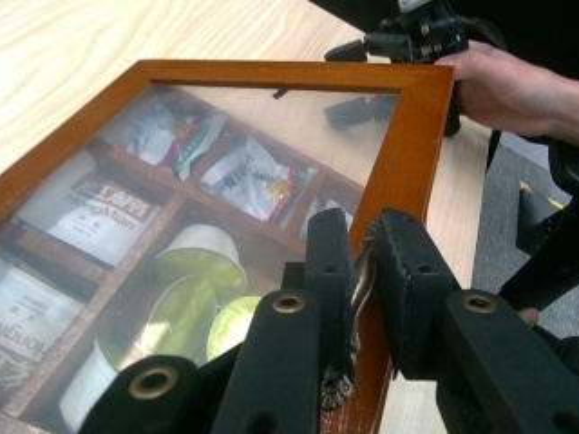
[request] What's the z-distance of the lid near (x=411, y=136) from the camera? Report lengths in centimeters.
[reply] 18.1 centimeters
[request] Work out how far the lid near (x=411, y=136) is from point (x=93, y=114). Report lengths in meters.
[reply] 0.181 meters
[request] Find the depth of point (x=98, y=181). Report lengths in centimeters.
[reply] 21.1 centimeters
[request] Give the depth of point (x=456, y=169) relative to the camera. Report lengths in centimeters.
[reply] 39.6 centimeters
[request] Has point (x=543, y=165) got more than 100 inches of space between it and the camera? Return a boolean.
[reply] False
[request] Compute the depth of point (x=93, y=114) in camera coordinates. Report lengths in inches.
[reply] 9.4 inches
